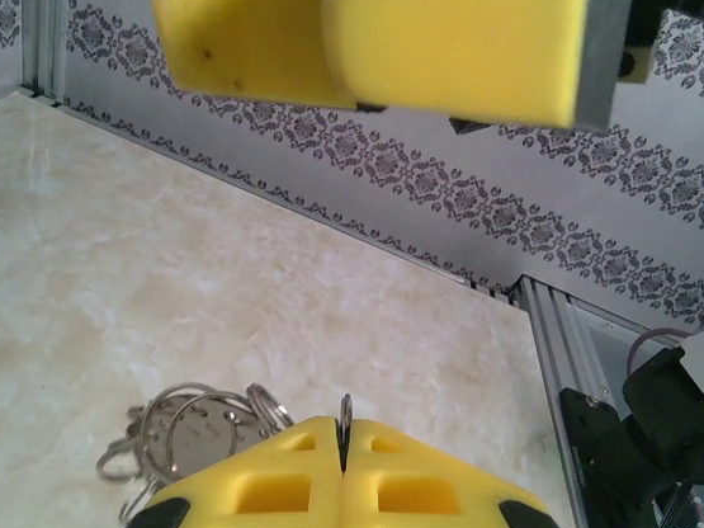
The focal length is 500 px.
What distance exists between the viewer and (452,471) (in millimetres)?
72

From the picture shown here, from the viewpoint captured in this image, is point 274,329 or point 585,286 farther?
point 585,286

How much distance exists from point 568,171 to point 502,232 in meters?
0.117

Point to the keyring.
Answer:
[190,432]

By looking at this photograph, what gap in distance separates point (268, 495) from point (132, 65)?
2.315ft

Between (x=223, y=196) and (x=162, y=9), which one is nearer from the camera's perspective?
(x=162, y=9)

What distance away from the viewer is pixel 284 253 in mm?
561

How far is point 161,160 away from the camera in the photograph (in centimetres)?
60.5

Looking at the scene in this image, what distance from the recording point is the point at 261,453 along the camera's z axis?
77 millimetres

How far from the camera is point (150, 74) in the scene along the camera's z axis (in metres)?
0.654

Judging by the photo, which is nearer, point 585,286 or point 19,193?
point 19,193

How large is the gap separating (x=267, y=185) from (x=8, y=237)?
0.355m

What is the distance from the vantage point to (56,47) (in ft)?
2.093

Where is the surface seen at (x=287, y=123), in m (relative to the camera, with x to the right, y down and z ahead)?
(-0.087, -0.187, 0.664)

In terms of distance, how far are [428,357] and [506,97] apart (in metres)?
0.472

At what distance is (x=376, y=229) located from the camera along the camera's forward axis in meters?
0.731

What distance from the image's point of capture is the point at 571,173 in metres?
0.645

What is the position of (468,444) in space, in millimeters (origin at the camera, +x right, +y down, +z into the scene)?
(105, 163, 452)
